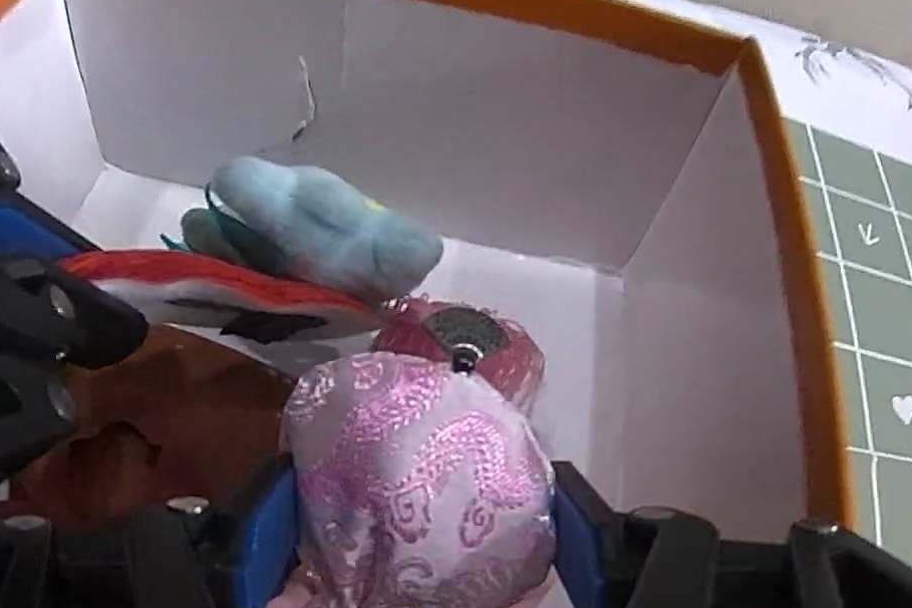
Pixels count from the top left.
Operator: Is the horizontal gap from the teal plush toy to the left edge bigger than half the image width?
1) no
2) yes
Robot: 1
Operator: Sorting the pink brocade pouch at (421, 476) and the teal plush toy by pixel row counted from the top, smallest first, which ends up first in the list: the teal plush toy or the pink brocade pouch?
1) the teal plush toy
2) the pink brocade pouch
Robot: 1
